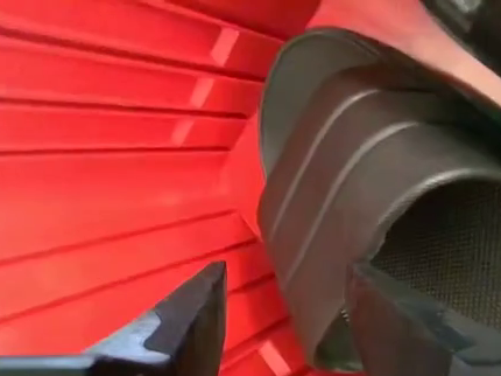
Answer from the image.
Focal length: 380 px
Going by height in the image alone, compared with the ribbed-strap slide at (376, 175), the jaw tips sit lower.
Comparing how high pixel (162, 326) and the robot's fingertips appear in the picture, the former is lower.
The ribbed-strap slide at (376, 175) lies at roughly 11 centimeters from the camera.
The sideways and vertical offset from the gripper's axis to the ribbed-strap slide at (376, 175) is 3 centimeters to the right and 3 centimeters up.
